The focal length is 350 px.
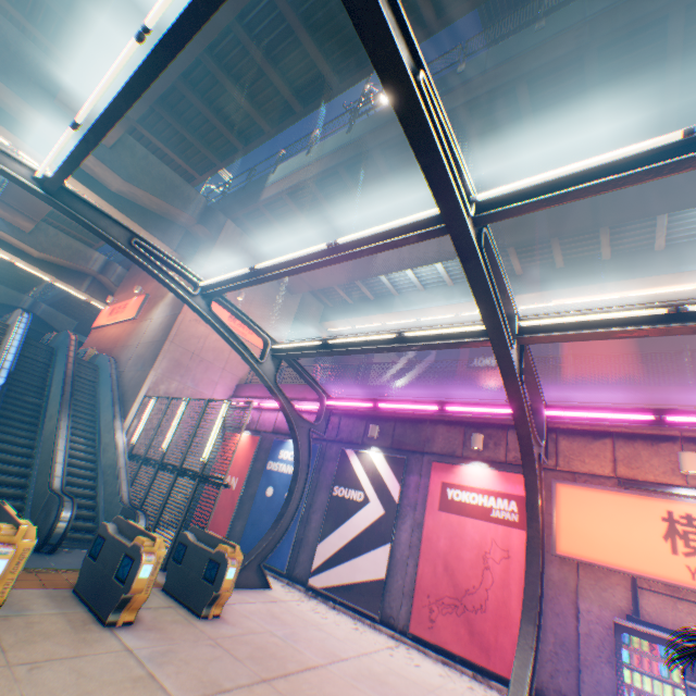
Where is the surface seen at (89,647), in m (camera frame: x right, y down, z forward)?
(-3.77, 4.38, 5.09)

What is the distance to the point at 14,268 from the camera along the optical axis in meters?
33.7

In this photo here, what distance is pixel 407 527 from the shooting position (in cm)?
1023

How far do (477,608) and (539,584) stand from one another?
6.36 feet

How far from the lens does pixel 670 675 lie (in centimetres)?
585

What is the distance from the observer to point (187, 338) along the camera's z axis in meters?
16.7

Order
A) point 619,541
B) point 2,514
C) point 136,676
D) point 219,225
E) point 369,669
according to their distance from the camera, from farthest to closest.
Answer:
point 219,225 > point 619,541 > point 369,669 > point 2,514 > point 136,676

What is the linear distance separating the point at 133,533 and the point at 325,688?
450cm

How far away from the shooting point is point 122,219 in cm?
1681

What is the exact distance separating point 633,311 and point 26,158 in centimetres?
2120

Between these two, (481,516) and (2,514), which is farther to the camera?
(481,516)

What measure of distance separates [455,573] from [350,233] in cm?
1507

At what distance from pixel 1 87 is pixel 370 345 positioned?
16306mm

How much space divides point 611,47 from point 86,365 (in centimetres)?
2358

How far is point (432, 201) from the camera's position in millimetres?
15352

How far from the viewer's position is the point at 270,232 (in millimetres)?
20031

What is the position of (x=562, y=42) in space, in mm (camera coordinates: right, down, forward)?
(6196, -8800, 10039)

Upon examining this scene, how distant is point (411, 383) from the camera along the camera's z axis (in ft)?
42.6

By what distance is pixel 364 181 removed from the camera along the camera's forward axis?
15.3 meters

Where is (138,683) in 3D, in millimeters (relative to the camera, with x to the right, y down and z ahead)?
(-2763, 4429, 4594)

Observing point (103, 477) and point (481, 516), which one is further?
point (103, 477)

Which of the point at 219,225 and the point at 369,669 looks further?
the point at 219,225

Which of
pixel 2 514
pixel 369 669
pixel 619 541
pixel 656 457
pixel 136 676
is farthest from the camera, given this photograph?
pixel 656 457
